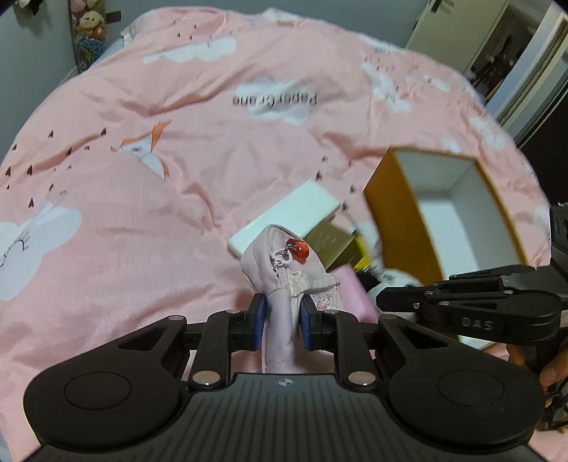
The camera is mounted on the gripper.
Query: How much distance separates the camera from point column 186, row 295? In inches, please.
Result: about 7.9 in
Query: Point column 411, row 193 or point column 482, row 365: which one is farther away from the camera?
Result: point column 411, row 193
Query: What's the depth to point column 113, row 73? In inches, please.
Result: about 13.7 in
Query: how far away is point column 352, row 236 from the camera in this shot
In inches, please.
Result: about 11.9 in
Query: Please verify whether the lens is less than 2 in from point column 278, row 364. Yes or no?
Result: no
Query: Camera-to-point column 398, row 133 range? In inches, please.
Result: about 19.7 in
